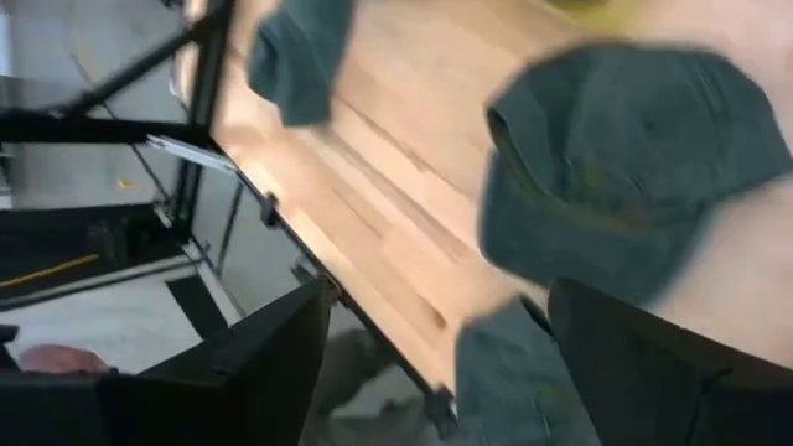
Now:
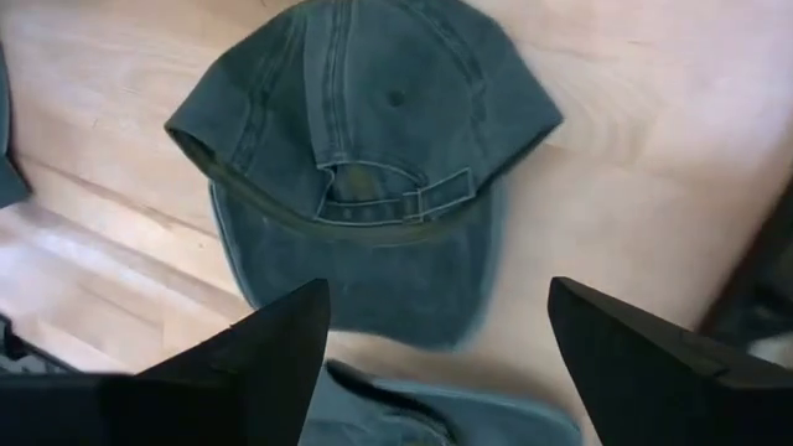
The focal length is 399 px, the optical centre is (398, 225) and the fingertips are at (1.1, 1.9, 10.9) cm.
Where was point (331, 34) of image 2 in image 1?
[617, 73]
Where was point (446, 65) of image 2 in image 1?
[701, 111]
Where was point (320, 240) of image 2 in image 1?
[543, 210]
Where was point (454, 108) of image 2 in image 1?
[695, 143]
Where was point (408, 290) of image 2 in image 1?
[597, 267]
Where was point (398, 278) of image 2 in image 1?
[592, 256]
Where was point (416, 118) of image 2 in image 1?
[660, 143]
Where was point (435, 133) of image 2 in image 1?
[671, 158]
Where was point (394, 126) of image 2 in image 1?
[639, 145]
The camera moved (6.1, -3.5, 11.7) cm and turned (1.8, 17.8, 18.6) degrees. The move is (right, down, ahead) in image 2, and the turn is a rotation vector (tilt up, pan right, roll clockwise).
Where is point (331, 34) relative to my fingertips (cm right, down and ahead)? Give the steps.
In image 1: (617, 73)
Lens distortion: small
Without the rotation = (617, 73) rotated by (-1.8, -17.8, -18.6) degrees = (426, 63)
Disparity in x = 426 - 331 = 95 px
Pixels from centre = 426 - 398 = 28 px
Depth = (focal length * move right - pixels from centre * move ahead) / disparity = (399 * 6.1 - 28 * 11.7) / 95 = (2433.9 - 327.6) / 95 = 2106.3 / 95 = 22.2 cm
Right of the camera = (x - centre x) * depth / focal length = (331 - 398) * 22.2 / 399 = -3.7 cm
Down from the camera = (y - centre y) * depth / focal length = (34 - 225) * 22.2 / 399 = -10.6 cm
From the fingertips = (right, down, depth) - fingertips = (-3.7, -10.6, 22.2) - (1.1, 1.9, 10.9) = (-4.8, -12.5, 11.3) cm
Is that point where the fingertips would close? no
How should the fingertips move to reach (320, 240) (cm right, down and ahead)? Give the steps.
In image 1: (543, 210)
Lens distortion: small
Without the rotation = (543, 210) rotated by (-1.8, -17.8, -18.6) degrees = (406, 199)
Disparity in x = 406 - 320 = 86 px
Pixels from centre = 406 - 398 = 8 px
Depth = (focal length * move right - pixels from centre * move ahead) / disparity = (399 * 6.1 - 8 * 11.7) / 86 = (2433.9 - 93.6) / 86 = 2340.3 / 86 = 27.2 cm
Right of the camera = (x - centre x) * depth / focal length = (320 - 398) * 27.2 / 399 = -5.3 cm
Down from the camera = (y - centre y) * depth / focal length = (240 - 225) * 27.2 / 399 = 1.0 cm
From the fingertips = (right, down, depth) - fingertips = (-5.3, 1.0, 27.2) - (1.1, 1.9, 10.9) = (-6.4, -0.9, 16.3) cm
Is that point where the fingertips would close? no
